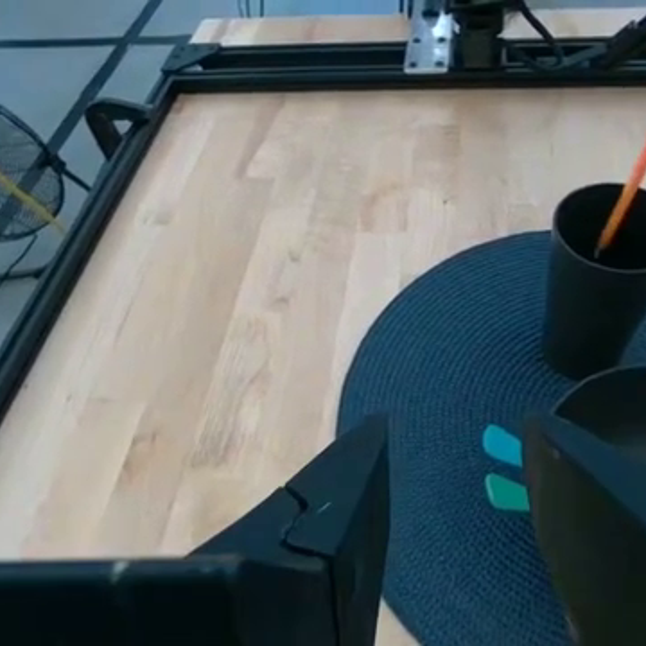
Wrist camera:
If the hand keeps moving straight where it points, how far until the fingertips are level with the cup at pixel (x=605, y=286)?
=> 228 millimeters forward.
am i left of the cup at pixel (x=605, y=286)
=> yes
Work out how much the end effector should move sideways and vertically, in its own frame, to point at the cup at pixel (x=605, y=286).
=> 109 millimeters right; 36 millimeters down.
